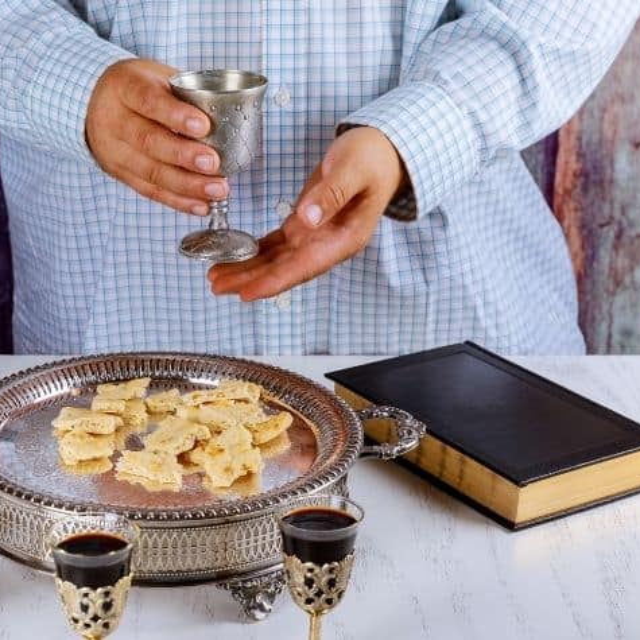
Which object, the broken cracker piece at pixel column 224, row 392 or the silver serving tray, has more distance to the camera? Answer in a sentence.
Comparing the silver serving tray and the broken cracker piece at pixel column 224, row 392, the more distant object is the broken cracker piece.
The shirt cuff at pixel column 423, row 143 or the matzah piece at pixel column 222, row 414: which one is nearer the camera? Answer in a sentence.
Between the shirt cuff at pixel column 423, row 143 and the matzah piece at pixel column 222, row 414, the lens is nearest to the matzah piece.
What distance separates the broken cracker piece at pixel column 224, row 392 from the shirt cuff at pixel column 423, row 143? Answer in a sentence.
The straight-line distance between the broken cracker piece at pixel column 224, row 392 and the shirt cuff at pixel column 423, row 143 is 32 centimetres.
